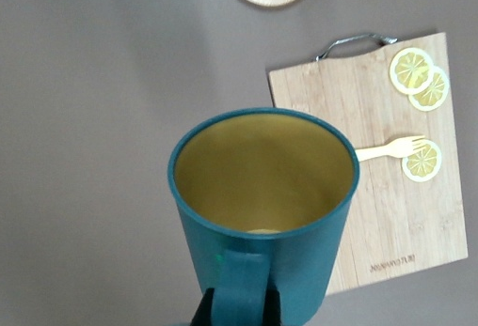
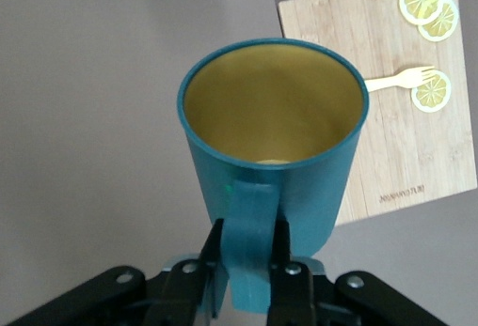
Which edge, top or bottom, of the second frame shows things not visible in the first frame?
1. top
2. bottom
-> 2
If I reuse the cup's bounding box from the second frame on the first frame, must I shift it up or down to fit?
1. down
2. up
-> 1
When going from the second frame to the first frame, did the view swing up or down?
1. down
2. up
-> 2
